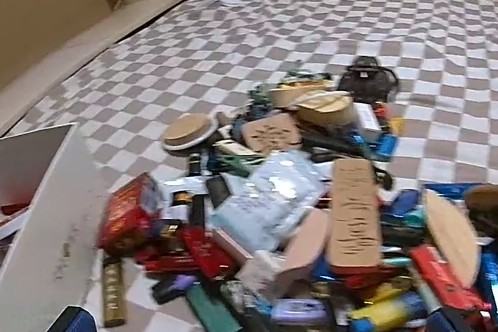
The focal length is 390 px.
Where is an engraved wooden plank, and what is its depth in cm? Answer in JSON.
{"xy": [354, 223], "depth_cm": 32.5}
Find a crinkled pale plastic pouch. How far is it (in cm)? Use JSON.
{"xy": [278, 194], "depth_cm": 35.8}
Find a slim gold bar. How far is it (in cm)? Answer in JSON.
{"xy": [113, 292], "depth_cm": 34.4}
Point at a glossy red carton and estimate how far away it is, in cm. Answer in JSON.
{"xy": [128, 210], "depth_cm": 38.6}
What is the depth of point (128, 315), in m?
0.33
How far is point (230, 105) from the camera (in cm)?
58.1
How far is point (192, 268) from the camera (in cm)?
34.8
